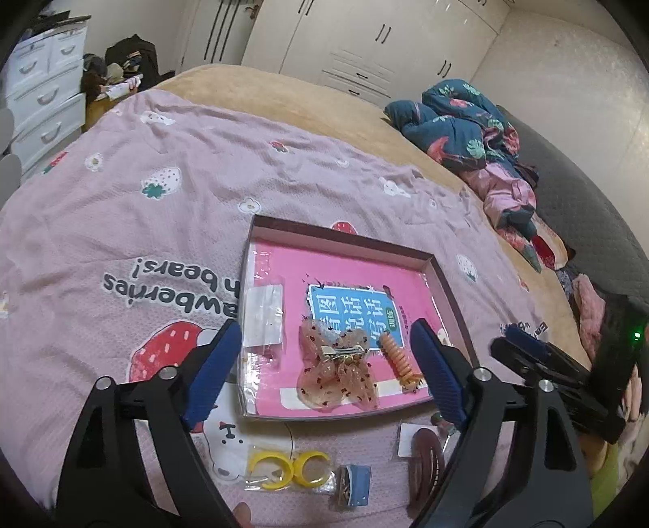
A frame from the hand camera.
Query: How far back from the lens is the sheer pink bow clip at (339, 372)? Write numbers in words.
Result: Twenty-one centimetres
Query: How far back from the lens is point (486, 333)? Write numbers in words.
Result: Thirty-seven centimetres
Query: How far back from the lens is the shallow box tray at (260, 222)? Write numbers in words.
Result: Thirty centimetres
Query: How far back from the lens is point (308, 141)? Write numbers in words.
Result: Fifty-four centimetres
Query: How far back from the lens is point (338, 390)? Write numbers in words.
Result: Twenty-one centimetres
